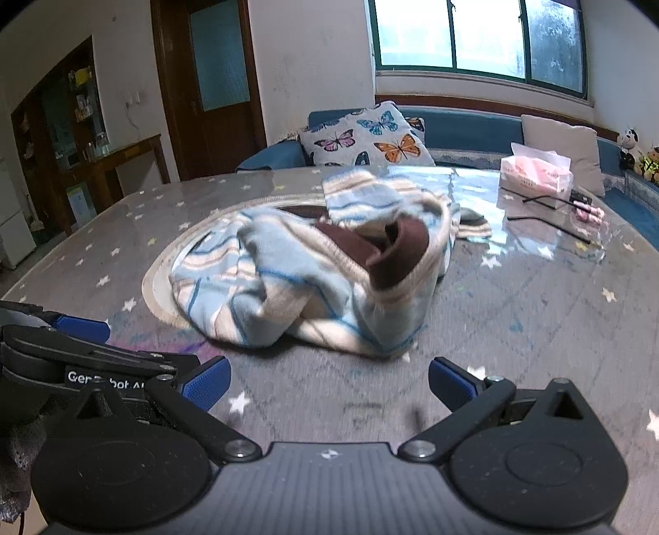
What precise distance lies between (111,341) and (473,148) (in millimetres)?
2010

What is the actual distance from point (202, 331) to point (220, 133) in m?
2.510

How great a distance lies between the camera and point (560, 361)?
0.178 meters

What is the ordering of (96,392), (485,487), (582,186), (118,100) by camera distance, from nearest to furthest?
(485,487) → (96,392) → (582,186) → (118,100)

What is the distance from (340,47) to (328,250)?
6.711 ft

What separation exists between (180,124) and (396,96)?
1752 millimetres

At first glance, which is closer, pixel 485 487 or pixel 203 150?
pixel 485 487

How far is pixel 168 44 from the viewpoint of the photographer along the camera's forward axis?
64.86 inches

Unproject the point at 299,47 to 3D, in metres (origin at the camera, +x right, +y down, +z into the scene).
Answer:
(-0.192, -1.599, 1.595)

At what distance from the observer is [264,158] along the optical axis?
1414mm

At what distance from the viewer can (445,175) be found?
1.754 ft

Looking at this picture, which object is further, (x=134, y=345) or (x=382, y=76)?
(x=382, y=76)

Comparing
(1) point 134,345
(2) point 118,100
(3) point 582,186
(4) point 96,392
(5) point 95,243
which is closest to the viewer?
(4) point 96,392

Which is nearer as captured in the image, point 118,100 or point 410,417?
point 410,417

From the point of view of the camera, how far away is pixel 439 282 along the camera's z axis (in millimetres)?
271

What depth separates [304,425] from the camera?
0.172 meters

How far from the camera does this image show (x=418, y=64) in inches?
80.59

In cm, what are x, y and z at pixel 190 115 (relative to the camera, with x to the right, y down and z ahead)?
(-118.1, -145.8, 214.6)

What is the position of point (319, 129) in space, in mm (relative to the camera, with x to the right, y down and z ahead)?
(-51, -895, 1601)

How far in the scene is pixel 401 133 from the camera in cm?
148.3

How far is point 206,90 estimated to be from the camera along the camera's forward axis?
6.994 ft

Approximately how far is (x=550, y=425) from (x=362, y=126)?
67.93 inches

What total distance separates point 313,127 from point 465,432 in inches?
73.52
